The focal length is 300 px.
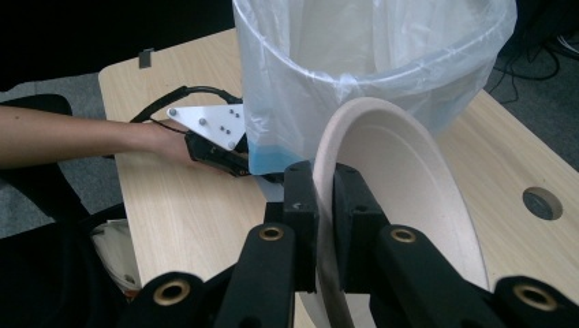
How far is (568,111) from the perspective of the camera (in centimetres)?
135.5

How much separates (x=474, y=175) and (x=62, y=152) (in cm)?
54.2

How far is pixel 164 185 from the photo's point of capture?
421 mm

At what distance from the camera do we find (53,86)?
142.3 centimetres

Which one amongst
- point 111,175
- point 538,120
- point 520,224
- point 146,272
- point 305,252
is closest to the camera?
point 305,252

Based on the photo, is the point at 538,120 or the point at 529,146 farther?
the point at 538,120

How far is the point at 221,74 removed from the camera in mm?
535

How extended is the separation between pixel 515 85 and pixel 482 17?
1556mm

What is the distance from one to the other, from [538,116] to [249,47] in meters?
1.627

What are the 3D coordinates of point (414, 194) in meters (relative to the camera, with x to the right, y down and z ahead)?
(0.081, 0.020, 0.191)

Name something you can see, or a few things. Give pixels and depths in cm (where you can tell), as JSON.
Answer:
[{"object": "plate", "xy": [402, 198], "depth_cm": 19.0}, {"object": "clear bag", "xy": [410, 62]}]

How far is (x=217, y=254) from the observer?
37.1 cm

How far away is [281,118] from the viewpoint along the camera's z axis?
22.5 centimetres

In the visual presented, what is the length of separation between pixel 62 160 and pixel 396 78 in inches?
15.64

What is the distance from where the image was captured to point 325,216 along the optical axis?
3.58 inches

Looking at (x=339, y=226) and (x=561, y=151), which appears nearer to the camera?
(x=339, y=226)

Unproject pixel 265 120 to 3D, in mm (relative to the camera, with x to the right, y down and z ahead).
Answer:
(-18, -33, 227)

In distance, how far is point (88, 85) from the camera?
1.422m
